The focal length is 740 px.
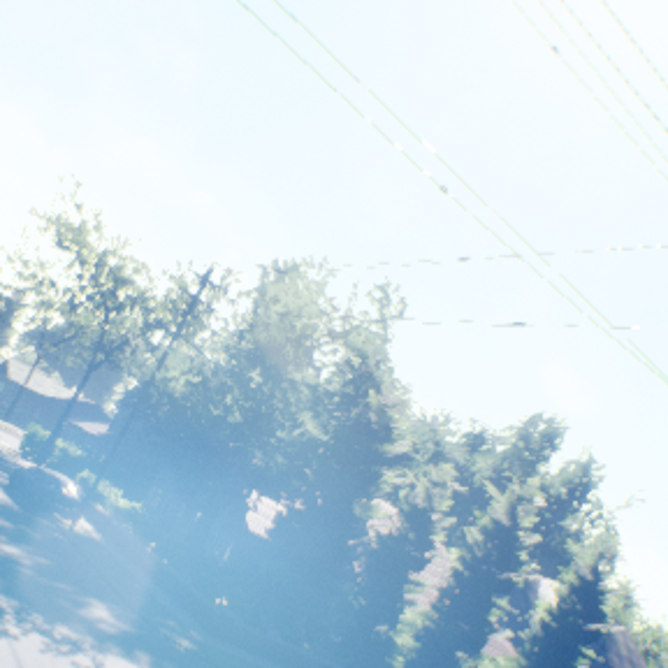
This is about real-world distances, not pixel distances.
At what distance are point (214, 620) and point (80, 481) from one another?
59.8 ft

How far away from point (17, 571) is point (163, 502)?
116ft

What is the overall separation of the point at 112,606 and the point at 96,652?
5.12 meters

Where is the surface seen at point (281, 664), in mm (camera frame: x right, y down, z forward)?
(-1817, 11239, 23922)

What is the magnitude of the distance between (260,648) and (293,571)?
330 centimetres

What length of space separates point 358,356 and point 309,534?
899cm

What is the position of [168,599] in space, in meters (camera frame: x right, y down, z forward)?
(-5.84, 9.33, 24.40)

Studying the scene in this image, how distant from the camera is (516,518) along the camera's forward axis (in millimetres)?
31586

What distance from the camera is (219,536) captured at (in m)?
41.5

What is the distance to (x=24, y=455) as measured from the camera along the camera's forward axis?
4855 cm

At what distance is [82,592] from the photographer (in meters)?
19.0

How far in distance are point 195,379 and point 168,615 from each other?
15268 mm

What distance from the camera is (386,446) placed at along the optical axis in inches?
1058

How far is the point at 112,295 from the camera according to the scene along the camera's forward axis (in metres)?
54.2

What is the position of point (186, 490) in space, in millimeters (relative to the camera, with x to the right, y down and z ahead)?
(-9989, 10565, 47673)

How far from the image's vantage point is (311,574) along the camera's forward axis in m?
25.7

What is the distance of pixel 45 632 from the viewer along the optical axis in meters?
13.9

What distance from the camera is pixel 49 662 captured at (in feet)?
40.6
